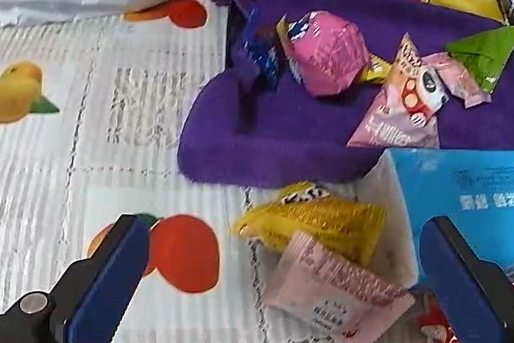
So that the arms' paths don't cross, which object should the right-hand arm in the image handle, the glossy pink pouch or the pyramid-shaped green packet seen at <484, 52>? The pyramid-shaped green packet.
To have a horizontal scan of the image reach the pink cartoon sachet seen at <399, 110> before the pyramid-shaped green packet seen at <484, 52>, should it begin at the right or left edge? Left.
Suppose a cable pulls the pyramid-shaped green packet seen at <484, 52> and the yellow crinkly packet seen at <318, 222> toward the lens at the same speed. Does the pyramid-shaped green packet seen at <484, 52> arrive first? No.
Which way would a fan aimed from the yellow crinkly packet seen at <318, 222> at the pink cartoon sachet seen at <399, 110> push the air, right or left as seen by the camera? Right.
